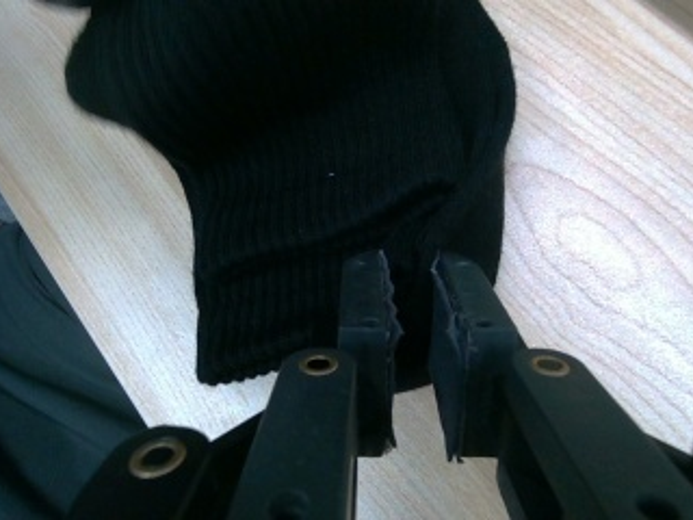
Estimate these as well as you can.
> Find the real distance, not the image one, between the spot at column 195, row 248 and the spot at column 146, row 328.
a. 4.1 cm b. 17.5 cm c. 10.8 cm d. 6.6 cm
a
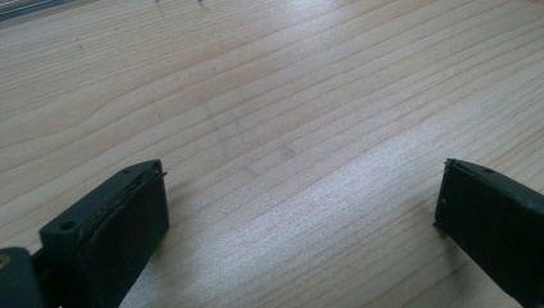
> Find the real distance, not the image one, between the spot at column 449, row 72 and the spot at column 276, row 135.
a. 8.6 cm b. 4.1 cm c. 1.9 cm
a
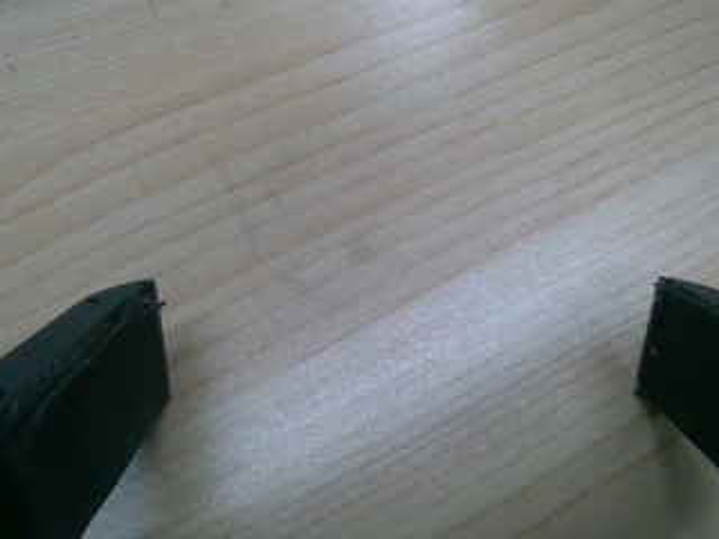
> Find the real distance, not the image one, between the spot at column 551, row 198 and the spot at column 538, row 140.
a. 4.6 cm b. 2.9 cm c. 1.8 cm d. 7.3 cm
c
